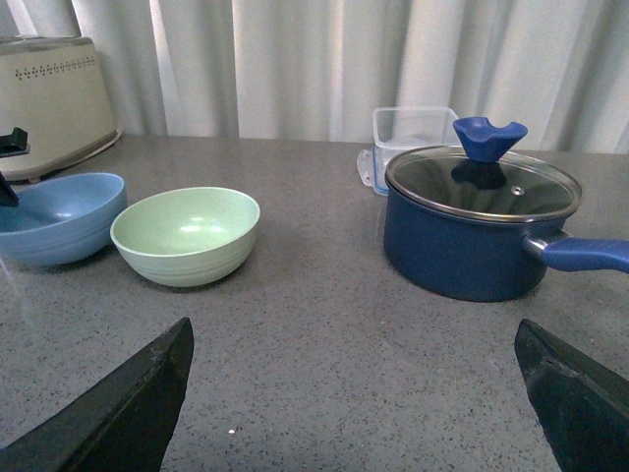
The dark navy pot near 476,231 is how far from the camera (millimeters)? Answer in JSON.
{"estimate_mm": 307}
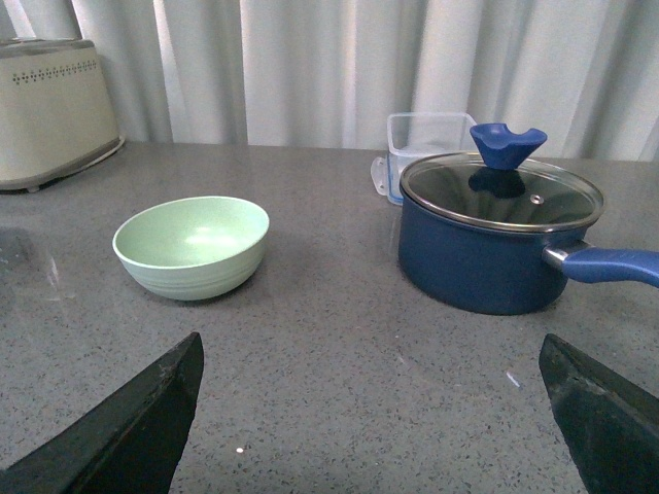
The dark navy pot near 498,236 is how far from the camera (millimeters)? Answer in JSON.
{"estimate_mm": 306}
